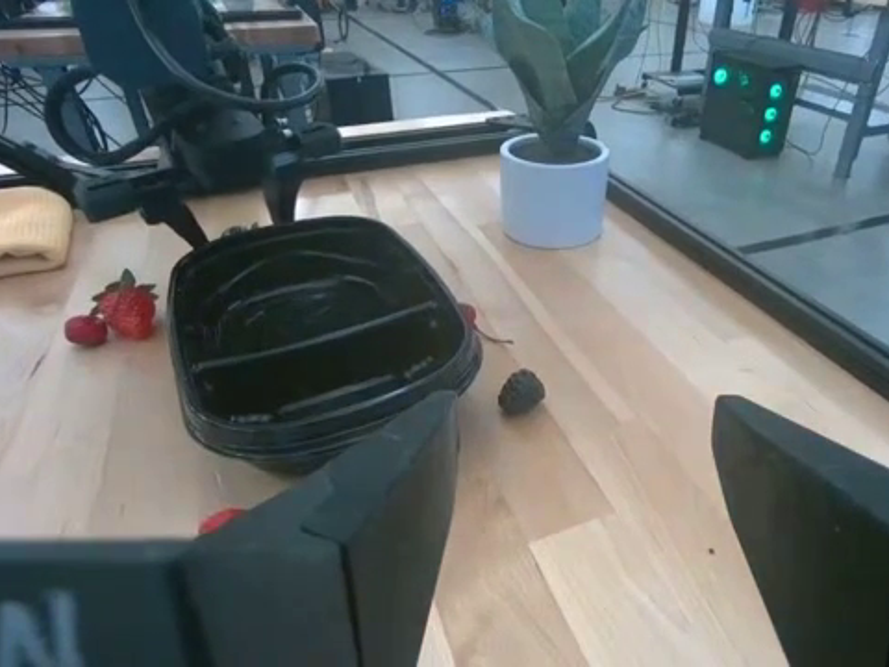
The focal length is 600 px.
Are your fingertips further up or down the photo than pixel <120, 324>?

The fingertips are further down in the photo.

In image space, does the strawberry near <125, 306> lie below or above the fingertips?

In the image, the strawberry near <125, 306> is above the fingertips.

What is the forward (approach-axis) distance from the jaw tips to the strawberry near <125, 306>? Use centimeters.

For the fingertips to be even with the strawberry near <125, 306>, the arm must advance 28.7 cm.

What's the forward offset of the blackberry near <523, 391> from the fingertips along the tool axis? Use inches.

Looking down the gripper's axis, the fingertips are behind the blackberry near <523, 391> by 8.6 in.

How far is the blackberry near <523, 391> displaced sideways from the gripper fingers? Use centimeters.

In the left-right direction, the blackberry near <523, 391> is displaced from the claw by 1.3 cm to the left.

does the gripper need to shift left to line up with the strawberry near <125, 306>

yes

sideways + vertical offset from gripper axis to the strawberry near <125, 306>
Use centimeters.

Aligning the claw with the strawberry near <125, 306> in the gripper's own frame takes 28.4 cm to the left and 7.1 cm down.

